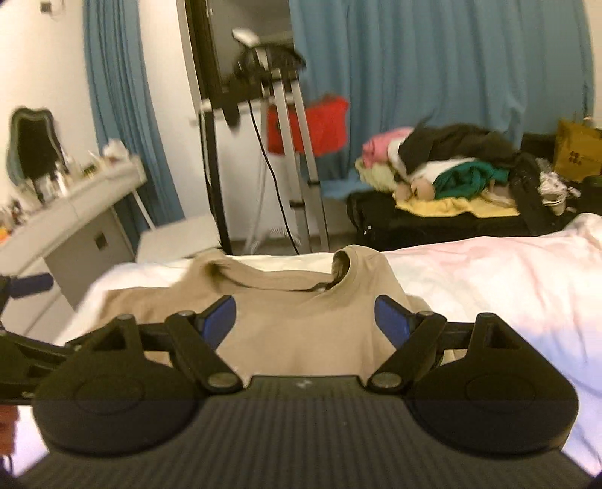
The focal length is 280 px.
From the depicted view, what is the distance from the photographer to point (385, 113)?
1.360 meters

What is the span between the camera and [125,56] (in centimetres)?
140.3

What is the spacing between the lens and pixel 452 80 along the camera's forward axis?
120.0 cm

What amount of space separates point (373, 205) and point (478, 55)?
46.86 inches

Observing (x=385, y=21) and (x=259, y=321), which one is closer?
(x=259, y=321)

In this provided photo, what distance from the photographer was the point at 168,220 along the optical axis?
1.914 m

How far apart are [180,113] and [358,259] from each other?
1.887 metres

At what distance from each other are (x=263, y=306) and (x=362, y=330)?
0.129m

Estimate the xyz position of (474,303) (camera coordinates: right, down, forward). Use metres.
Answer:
(0.218, 0.087, 0.306)

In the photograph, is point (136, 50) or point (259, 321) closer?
point (259, 321)

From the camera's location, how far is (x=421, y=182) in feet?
2.918

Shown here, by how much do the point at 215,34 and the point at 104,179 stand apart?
4.078 feet

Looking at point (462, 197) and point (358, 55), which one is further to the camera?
point (358, 55)

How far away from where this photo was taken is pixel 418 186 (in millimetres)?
894

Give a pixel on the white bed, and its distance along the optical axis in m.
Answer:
(489, 286), 0.322 m

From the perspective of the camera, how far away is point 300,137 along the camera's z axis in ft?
3.261

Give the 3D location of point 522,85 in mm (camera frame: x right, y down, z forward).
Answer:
(1275, -891, 1085)

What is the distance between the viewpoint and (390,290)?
328mm
